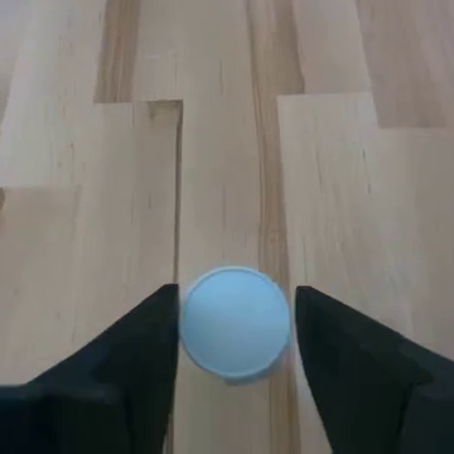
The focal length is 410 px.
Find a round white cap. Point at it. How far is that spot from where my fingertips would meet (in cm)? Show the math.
Where the fingertips would meet: at (239, 302), depth ~ 11.0 cm
Round white cap: at (233, 320), depth ~ 9.4 cm
Forward = object depth - fingertip depth = 9.4 - 11.0 = -1.6 cm
Right of the fingertips ~ -0.3 cm
Down from the fingertips ~ 0.2 cm
Total distance = sqrt(forward**2 + right**2 + down**2) = sqrt((-1.6)**2 + (-0.3)**2 + 0.2**2) = 1.6 cm
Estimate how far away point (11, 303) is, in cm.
16.2
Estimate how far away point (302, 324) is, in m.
0.10
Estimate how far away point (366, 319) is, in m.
0.08
